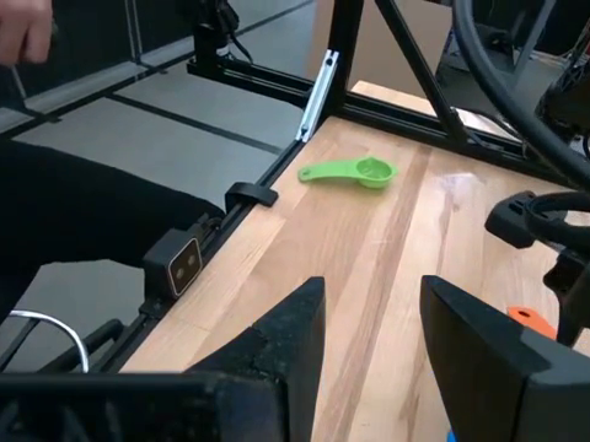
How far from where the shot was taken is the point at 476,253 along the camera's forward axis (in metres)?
0.458

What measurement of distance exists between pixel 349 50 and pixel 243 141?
4.907 ft

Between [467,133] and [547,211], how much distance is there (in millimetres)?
429

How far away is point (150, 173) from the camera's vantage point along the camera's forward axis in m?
1.791

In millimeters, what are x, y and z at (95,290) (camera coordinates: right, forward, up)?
(-624, 1309, -219)

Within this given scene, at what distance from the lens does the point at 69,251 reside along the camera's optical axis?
2.076 feet

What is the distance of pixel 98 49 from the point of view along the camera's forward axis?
7.738 ft

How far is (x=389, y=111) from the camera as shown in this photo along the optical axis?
67.5 cm

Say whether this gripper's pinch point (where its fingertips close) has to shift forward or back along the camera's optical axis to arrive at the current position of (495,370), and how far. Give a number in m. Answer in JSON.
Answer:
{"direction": "back", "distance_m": 0.045}

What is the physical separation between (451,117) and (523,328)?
0.609m

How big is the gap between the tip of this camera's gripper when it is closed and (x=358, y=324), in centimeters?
27.9

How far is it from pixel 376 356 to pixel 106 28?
8.527ft

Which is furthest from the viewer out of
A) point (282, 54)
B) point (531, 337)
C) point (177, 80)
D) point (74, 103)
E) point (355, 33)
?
point (282, 54)

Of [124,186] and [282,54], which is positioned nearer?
[124,186]

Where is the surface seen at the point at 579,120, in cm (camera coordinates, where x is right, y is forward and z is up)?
(33.3, 43.2, 11.8)

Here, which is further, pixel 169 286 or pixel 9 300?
pixel 9 300

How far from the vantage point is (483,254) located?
457 mm

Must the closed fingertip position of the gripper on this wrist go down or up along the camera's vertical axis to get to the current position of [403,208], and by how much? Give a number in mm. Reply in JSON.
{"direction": "up", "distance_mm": 36}

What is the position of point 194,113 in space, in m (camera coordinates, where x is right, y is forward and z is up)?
(-0.545, 2.255, 0.593)

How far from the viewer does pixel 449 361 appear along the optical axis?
8.2cm

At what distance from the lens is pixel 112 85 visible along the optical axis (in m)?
2.398

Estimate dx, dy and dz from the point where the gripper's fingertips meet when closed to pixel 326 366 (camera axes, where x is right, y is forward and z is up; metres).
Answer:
(0.006, 0.230, -0.106)

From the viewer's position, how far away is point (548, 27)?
134.77 inches

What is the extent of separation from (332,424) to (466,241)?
28.3cm

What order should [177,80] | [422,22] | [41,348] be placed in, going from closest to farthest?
[41,348] → [422,22] → [177,80]

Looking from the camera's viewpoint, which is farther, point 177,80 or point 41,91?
point 177,80

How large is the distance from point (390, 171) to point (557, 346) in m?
0.488
